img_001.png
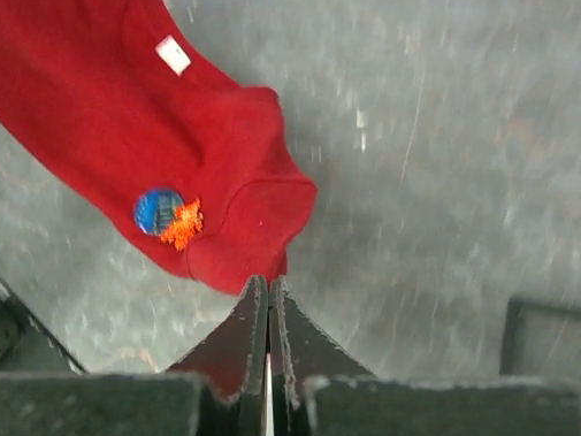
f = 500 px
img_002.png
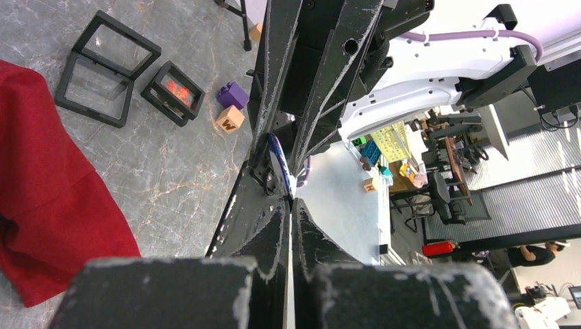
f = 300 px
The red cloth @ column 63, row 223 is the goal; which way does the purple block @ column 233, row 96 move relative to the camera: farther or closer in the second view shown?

closer

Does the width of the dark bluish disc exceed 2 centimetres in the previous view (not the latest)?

yep

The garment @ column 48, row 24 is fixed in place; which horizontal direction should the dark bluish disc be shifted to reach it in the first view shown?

left

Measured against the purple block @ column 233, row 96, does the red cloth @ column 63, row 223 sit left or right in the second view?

left

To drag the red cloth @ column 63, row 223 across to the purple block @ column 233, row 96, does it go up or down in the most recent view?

up

